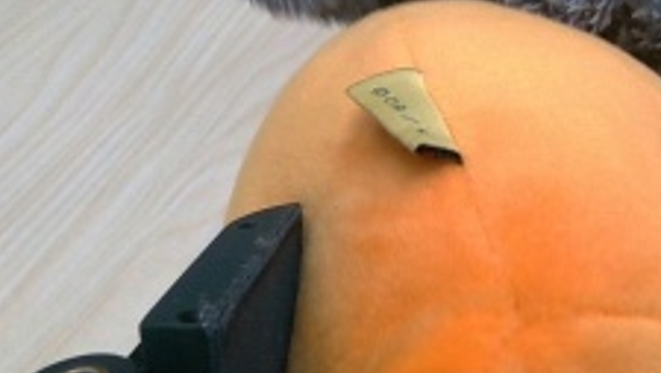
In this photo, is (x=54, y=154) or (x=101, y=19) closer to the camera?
(x=54, y=154)

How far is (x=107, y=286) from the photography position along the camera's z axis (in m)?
0.225

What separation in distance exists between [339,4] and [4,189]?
6.95 inches

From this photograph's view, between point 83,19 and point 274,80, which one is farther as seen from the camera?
point 83,19

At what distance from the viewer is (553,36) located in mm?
98

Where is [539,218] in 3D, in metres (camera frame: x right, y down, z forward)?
(0.027, 0.004, 0.078)

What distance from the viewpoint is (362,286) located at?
0.278ft

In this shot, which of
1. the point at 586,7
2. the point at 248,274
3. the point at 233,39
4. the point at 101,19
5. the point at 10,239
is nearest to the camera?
the point at 248,274

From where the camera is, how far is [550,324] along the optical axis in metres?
0.073

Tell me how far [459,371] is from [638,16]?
102 millimetres

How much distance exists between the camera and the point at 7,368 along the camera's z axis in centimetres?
20.9

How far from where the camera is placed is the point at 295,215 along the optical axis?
93 mm

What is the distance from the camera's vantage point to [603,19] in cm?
13.7

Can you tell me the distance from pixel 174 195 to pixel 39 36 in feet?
0.494

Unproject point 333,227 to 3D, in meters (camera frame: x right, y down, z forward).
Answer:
(0.001, 0.006, 0.091)

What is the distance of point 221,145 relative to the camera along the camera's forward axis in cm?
26.5

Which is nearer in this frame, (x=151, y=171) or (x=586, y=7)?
(x=586, y=7)

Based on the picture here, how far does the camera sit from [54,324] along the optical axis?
0.218 metres

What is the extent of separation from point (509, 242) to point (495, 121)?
0.018 metres

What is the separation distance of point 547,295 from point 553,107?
27mm

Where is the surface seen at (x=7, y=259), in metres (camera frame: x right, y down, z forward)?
(-0.110, 0.026, 0.242)

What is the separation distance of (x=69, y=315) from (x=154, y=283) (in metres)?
0.027

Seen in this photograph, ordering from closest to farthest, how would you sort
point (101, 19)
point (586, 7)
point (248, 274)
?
point (248, 274) → point (586, 7) → point (101, 19)
